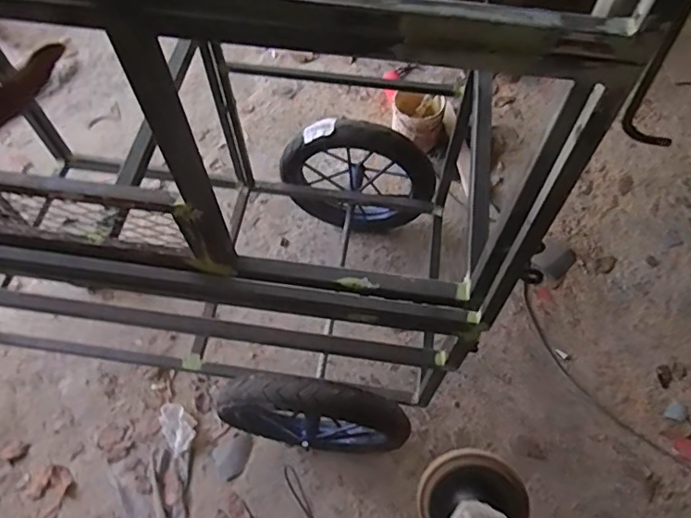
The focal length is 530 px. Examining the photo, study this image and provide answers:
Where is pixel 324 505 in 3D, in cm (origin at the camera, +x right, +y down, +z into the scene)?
(-5.8, 66.9, 145.0)

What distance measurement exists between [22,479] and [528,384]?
1507mm

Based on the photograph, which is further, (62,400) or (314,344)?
(62,400)

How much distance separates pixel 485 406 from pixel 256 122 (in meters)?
1.409

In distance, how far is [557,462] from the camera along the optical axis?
4.978 feet

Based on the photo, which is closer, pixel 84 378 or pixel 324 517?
pixel 324 517

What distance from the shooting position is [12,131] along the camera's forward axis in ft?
6.870

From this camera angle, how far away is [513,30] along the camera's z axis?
1.121 ft

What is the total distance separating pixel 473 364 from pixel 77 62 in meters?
2.115

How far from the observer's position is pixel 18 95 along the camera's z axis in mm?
384

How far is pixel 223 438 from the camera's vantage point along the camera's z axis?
1550mm

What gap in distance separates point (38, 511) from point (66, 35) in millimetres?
1914

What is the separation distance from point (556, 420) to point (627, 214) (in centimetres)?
83.1

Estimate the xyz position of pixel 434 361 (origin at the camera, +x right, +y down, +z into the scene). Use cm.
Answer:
(15.9, 18.3, 95.7)

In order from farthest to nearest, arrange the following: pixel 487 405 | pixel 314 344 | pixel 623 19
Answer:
1. pixel 487 405
2. pixel 314 344
3. pixel 623 19

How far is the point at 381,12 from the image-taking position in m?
0.344

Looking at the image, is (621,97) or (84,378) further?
(84,378)

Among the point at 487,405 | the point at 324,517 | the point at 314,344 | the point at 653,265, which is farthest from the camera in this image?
the point at 653,265

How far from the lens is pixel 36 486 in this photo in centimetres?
151.2

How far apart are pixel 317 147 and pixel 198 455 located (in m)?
0.944

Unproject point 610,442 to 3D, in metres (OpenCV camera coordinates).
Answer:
(0.768, 0.531, 1.546)

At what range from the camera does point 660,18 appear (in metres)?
0.320

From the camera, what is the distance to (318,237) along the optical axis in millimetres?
1911
